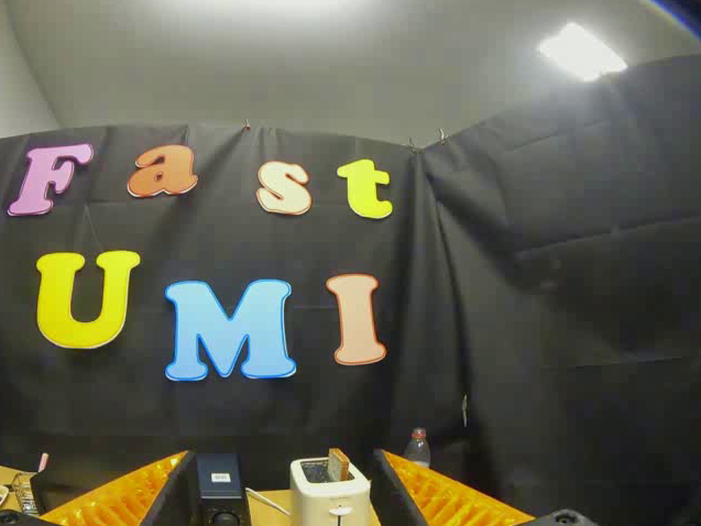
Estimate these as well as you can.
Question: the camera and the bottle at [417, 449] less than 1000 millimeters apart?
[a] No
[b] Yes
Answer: b

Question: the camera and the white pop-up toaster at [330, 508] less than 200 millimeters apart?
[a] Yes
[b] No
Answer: b

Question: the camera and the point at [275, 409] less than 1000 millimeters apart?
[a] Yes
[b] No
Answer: a

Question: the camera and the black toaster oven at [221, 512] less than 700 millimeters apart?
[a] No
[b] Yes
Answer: b

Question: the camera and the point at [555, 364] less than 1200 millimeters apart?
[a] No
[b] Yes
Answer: b

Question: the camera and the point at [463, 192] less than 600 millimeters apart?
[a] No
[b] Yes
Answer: a

